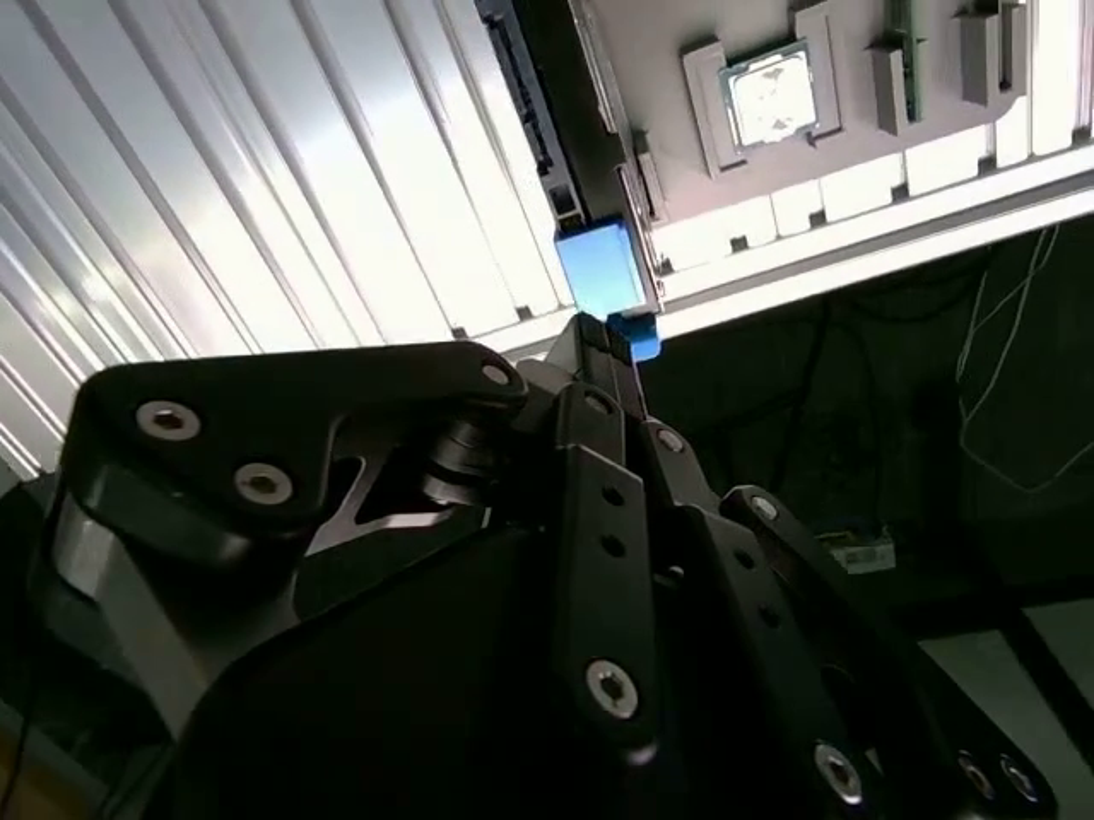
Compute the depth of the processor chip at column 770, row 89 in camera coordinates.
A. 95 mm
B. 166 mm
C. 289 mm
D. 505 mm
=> C.
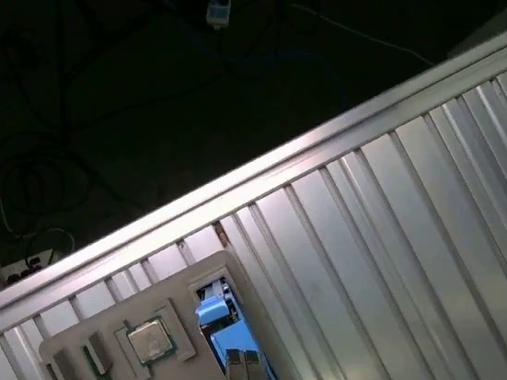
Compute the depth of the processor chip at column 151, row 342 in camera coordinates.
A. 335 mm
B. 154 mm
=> A.
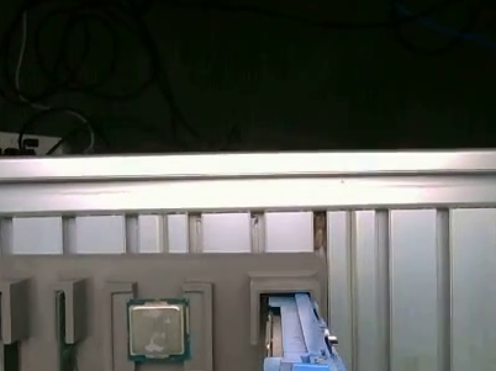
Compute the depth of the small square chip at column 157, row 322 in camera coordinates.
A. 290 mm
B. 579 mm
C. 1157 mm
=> A.
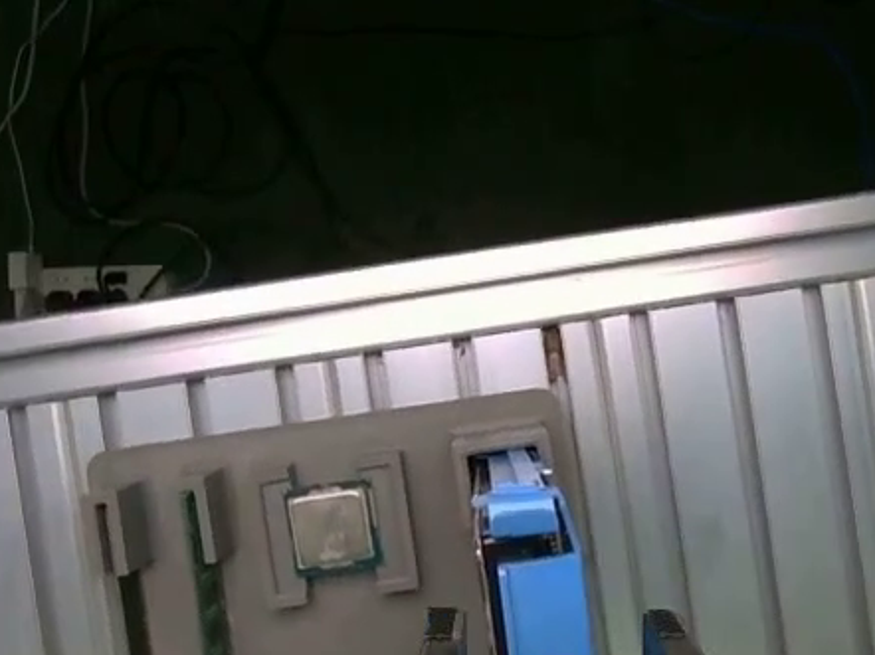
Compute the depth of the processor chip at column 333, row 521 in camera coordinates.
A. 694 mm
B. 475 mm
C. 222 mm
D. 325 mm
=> D.
